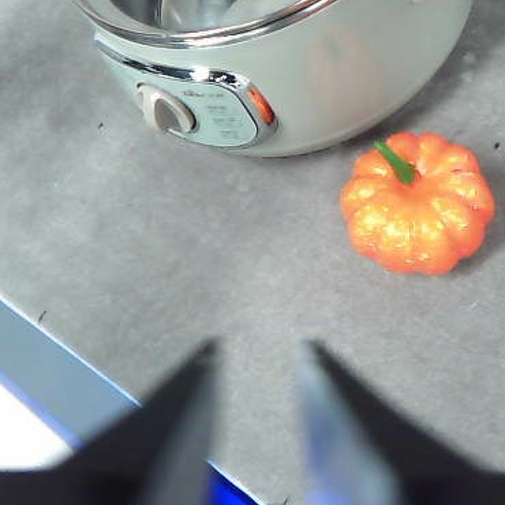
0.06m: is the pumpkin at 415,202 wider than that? Yes.
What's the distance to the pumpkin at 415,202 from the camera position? About 32.9cm.
